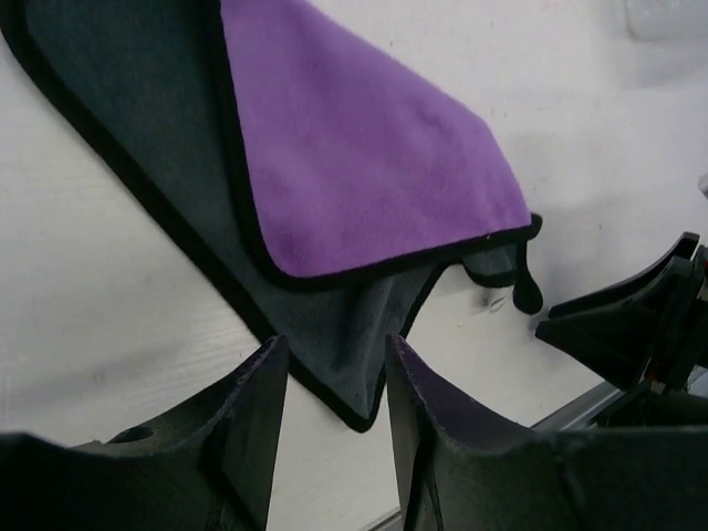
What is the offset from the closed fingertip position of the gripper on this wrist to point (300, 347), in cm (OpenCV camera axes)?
(-2.6, 2.0, 9.5)

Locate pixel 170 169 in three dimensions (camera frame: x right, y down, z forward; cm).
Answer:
(-9.0, -4.7, 20.2)

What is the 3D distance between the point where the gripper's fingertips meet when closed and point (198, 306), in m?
0.099

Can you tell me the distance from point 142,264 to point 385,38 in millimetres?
196

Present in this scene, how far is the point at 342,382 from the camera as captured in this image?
0.252m

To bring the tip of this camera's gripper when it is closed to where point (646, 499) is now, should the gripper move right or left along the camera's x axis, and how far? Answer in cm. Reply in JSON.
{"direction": "right", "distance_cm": 2.8}

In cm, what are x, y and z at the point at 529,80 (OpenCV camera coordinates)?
(13.7, -15.4, 35.0)

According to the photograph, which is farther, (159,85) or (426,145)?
(426,145)

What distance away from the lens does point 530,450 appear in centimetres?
3.6

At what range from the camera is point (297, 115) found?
0.227 m

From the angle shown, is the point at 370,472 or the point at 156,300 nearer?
the point at 156,300

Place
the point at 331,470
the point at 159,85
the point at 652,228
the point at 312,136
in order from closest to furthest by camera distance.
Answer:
the point at 159,85 → the point at 312,136 → the point at 331,470 → the point at 652,228

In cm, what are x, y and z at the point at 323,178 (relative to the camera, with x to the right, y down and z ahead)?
(-2.0, -4.9, 23.4)

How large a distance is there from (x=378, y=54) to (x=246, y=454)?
0.223 m

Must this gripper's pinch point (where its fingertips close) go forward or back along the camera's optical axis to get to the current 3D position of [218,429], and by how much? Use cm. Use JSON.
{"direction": "back", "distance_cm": 7.4}

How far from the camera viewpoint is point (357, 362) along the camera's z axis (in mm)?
252

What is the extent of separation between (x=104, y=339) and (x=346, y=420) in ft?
0.451

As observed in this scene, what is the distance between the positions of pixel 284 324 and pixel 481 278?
0.128m

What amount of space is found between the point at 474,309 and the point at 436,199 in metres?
0.115

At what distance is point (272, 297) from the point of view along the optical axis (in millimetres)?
233

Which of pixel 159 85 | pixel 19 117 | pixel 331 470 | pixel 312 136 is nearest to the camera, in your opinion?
pixel 19 117

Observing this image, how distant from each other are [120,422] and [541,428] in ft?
1.139

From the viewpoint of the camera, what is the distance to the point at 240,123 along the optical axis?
8.46 inches

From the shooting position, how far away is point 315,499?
0.261m

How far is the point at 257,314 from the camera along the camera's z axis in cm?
23.0

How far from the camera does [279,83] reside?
0.222 meters

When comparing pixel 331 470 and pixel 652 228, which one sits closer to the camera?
pixel 331 470
